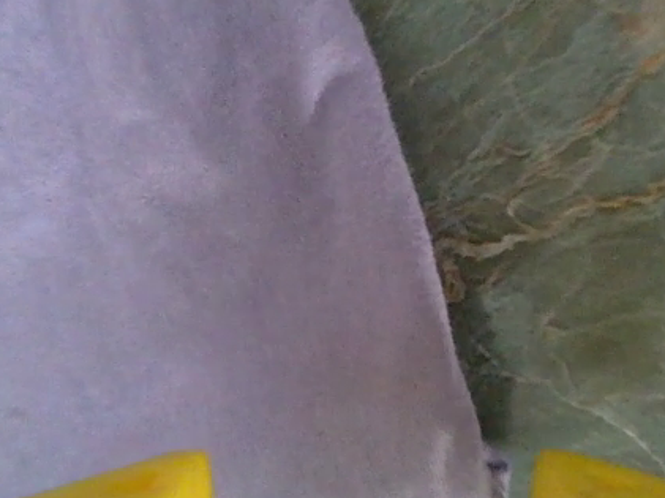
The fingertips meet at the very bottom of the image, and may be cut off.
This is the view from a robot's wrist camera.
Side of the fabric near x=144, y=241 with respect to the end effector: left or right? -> Left.
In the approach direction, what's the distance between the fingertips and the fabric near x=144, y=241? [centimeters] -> About 2.9 cm.
